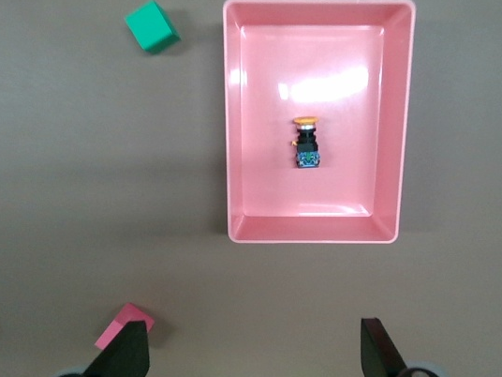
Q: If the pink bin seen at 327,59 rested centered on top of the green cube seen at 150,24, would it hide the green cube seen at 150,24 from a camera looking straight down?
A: yes
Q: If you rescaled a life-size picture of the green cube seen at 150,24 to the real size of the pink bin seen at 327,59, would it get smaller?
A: no
